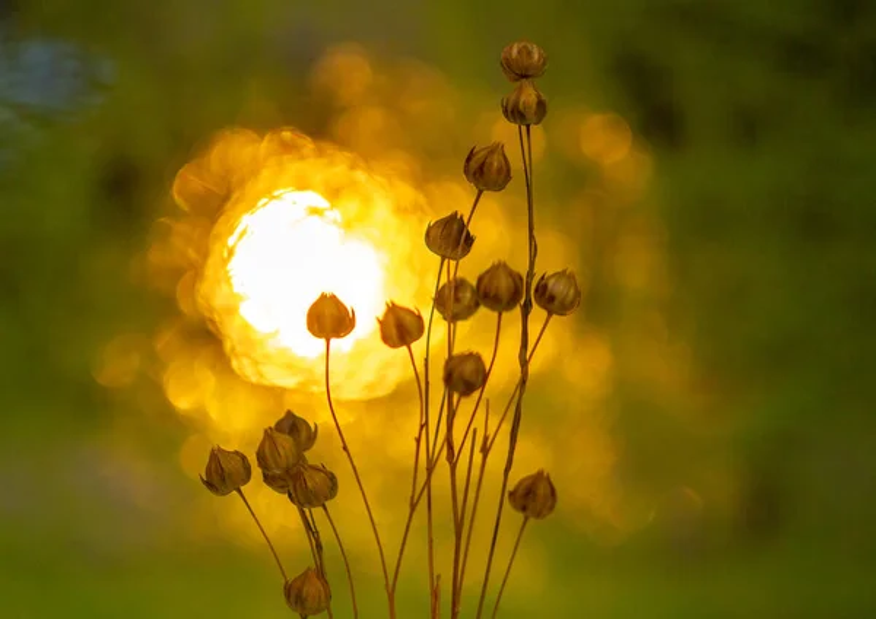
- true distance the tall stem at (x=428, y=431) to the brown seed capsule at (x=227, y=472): 35 millimeters
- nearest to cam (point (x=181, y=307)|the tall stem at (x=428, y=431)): the tall stem at (x=428, y=431)
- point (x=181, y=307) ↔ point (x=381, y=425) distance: 58 millimeters
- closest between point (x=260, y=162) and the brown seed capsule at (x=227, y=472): the brown seed capsule at (x=227, y=472)
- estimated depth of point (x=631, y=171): 360 millimeters
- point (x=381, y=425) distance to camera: 359 millimeters
